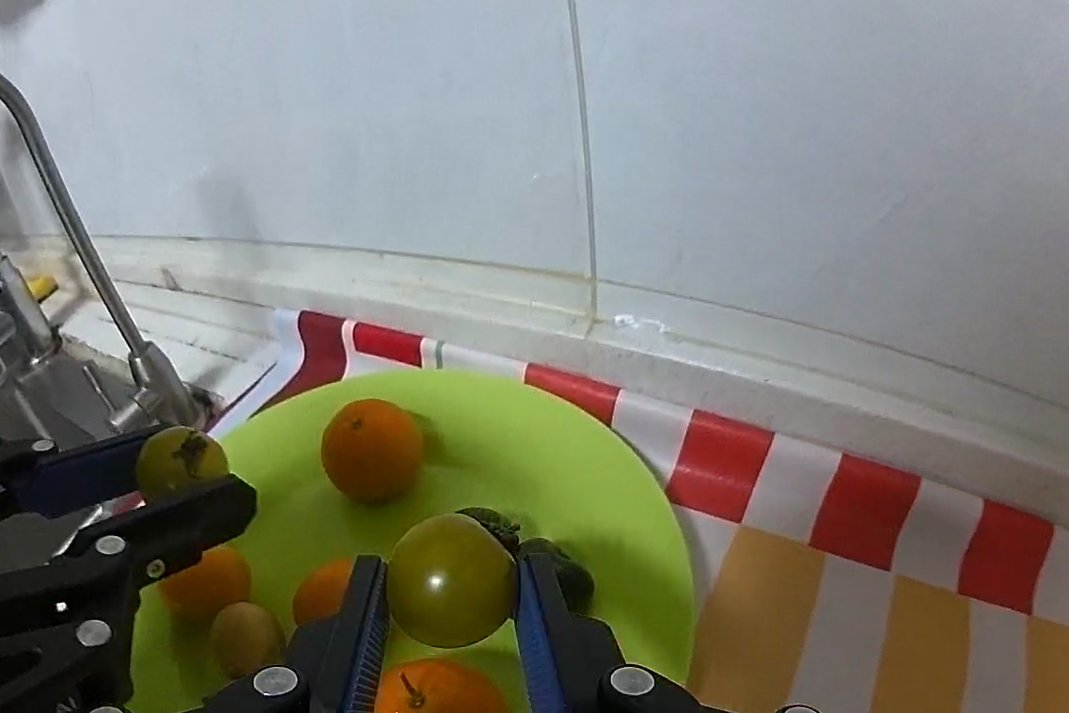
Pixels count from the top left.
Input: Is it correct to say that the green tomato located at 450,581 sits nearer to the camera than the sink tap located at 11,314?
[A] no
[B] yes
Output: B
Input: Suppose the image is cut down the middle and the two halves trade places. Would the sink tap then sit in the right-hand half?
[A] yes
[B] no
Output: A
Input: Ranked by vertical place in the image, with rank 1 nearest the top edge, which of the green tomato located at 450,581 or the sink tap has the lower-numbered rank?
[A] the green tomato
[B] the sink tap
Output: B
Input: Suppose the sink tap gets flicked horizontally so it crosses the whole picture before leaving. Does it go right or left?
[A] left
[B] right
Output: B
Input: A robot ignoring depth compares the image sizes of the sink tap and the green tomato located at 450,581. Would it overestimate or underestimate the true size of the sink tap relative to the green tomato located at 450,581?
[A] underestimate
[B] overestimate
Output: A
